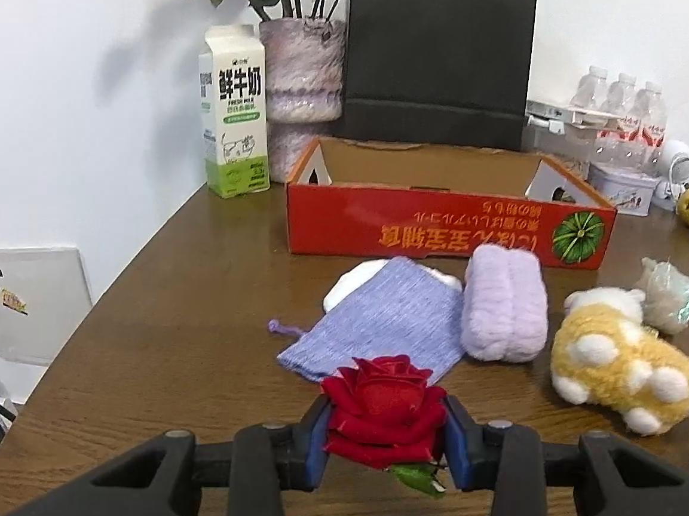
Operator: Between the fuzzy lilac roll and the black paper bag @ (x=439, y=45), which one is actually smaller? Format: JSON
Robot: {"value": "fuzzy lilac roll"}
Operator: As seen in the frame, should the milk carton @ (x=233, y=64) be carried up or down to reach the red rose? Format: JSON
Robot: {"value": "down"}
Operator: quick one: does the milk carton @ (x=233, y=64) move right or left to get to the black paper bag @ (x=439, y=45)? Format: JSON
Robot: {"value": "right"}
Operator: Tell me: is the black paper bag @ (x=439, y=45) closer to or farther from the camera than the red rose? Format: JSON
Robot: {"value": "farther"}
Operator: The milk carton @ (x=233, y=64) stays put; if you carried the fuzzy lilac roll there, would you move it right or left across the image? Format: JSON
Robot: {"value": "left"}
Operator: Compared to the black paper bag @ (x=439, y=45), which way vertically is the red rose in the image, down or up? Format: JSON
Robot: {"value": "down"}
